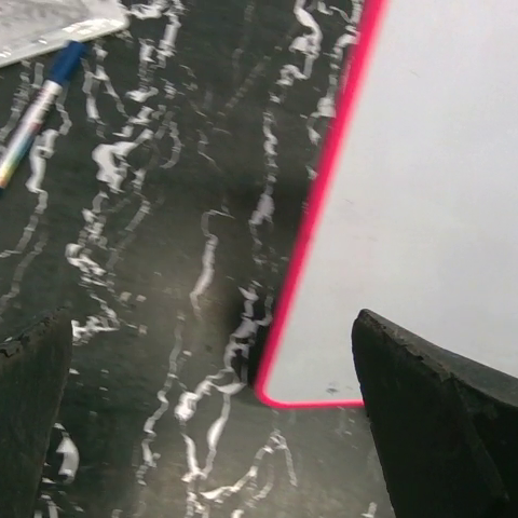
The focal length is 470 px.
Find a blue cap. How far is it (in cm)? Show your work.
Position in the image: (66, 64)
Edge pixels: (56, 82), (76, 42)
Apparent size = √((76 − 56)² + (82 − 42)²) = 45 px
True size ≈ 3.7 cm
Depth = focal length × true size ÷ apparent size = 470 × 3.7 ÷ 45 = 38.6 cm
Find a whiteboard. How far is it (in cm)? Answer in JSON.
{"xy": [498, 229], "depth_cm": 22.6}
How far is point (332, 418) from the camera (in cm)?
35.3
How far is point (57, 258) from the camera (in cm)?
34.5
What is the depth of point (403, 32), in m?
0.158
